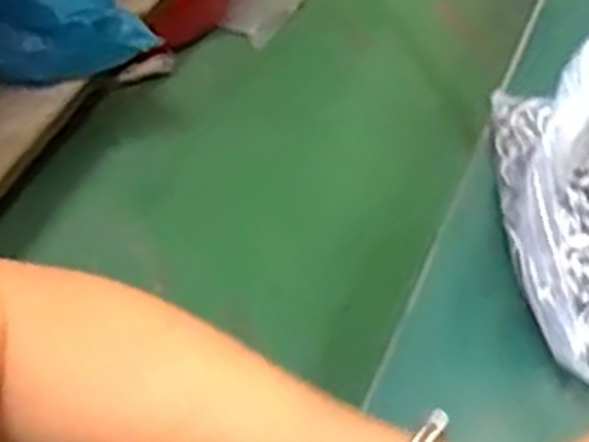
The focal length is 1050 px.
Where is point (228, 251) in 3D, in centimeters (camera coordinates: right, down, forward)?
(-9.1, 4.2, 147.3)

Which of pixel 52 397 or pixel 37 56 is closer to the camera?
pixel 52 397

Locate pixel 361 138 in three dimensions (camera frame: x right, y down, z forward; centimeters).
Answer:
(10.1, -12.3, 157.5)

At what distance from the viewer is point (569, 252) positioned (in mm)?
478

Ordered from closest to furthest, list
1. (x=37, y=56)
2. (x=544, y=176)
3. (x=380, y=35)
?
(x=544, y=176), (x=37, y=56), (x=380, y=35)

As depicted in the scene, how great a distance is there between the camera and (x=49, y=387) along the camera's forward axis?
14.34 inches

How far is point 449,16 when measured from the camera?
166.4cm

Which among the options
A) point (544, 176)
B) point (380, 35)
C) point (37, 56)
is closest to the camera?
point (544, 176)

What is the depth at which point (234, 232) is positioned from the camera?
1.490 m

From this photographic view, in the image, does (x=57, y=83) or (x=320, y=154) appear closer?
(x=57, y=83)

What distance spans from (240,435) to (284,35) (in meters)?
1.368

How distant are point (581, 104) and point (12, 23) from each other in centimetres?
90.5

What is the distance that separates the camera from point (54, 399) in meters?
0.363

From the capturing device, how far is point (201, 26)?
1.648 meters

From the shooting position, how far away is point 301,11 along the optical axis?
169.7 cm

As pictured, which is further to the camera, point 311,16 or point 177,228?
point 311,16

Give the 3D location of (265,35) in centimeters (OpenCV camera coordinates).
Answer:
(-4.7, -29.8, 168.1)

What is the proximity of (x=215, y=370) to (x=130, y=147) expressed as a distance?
3.875 ft

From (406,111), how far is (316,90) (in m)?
0.144

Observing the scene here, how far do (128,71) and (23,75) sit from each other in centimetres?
30.6

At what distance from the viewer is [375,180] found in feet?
5.053

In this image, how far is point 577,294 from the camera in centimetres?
47.1

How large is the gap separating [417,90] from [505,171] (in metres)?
1.070
